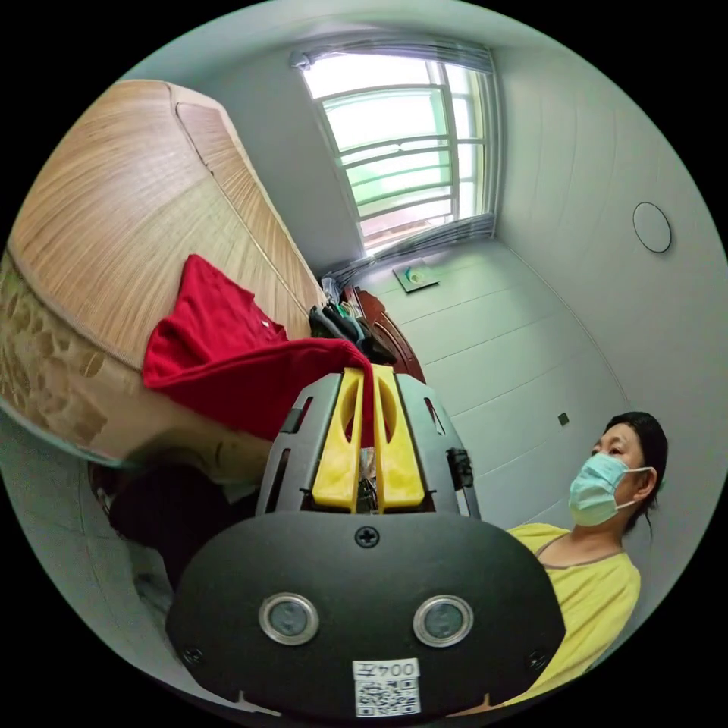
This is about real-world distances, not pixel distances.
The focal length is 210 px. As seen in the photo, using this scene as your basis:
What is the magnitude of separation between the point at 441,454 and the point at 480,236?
393.4cm

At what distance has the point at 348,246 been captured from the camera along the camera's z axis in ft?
8.746

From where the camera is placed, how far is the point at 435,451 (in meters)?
0.075

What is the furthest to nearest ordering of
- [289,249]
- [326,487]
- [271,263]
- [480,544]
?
[289,249]
[271,263]
[326,487]
[480,544]

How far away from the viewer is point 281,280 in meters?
1.080

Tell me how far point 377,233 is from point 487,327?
6.628ft

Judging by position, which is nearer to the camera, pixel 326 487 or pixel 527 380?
pixel 326 487

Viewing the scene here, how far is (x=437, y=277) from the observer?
8.820ft

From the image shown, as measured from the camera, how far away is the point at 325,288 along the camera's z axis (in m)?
2.589

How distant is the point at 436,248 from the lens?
111.47 inches

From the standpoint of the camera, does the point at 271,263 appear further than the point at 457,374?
No

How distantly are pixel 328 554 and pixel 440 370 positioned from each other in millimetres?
2261

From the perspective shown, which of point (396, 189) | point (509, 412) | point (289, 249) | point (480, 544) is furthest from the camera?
point (396, 189)

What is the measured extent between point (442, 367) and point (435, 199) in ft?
7.865

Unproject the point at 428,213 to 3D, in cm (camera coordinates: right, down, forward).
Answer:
(91.6, -233.3, 260.3)

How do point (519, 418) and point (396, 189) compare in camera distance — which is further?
point (396, 189)

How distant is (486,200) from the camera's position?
2312mm

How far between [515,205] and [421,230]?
1.459 m

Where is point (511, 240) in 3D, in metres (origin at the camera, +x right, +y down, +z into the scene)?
(2.242, -2.007, 2.492)

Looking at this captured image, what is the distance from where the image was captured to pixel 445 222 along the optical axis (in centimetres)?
276.6

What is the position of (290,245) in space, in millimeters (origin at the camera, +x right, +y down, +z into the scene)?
(-624, -1026, 1517)

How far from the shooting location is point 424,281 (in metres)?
2.701

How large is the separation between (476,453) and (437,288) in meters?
2.041
